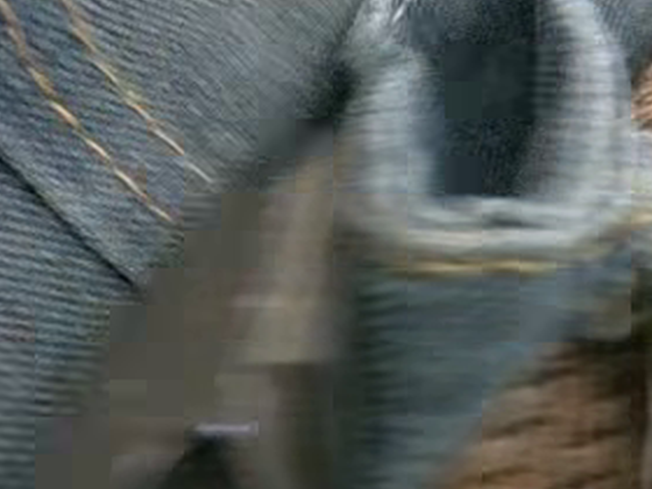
Is distance camera to the spot at <436, 94> smaller than 20 cm?
(a) Yes
(b) No
a
How much distance separates the camera from the spot at <604, 483>?
(a) 2.6 cm
(b) 4.5 cm
(c) 1.5 cm
(d) 7.8 cm
d
Say the depth of the spot at <147, 87>.
(a) 9.1 cm
(b) 2.8 cm
(c) 1.5 cm
(d) 5.0 cm
a
Along the viewing direction, how far away is the spot at <192, 119>?
(a) 17.4 cm
(b) 9.3 cm
b
Could you estimate how far the spot at <629, 413> is from the camera?
(a) 12.1 cm
(b) 18.7 cm
(c) 7.8 cm
c
How far is the spot at <366, 157> from me, looking through this camera?
(a) 7.6 cm
(b) 3.6 cm
a
